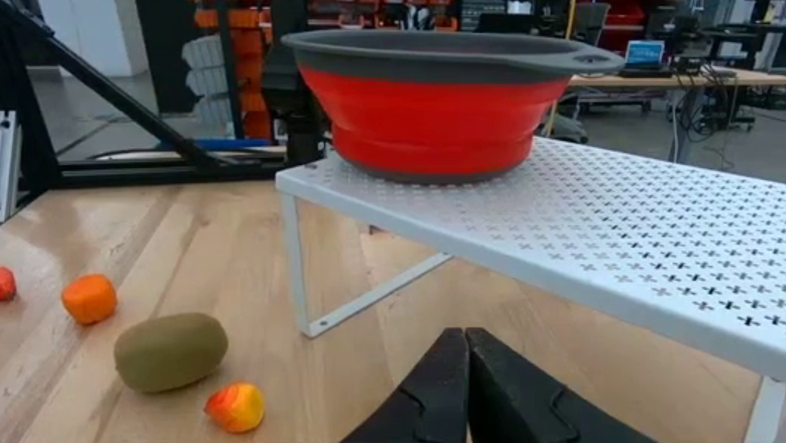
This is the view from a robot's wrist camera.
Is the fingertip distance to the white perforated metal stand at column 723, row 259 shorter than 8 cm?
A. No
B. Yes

A

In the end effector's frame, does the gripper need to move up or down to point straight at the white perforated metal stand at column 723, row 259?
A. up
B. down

B

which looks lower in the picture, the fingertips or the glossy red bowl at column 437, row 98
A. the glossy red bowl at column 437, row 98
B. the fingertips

B

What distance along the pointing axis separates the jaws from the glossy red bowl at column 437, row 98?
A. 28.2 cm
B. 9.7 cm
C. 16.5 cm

C

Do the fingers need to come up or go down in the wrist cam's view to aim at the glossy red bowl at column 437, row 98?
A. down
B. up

B

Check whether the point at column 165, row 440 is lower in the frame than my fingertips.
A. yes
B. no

A

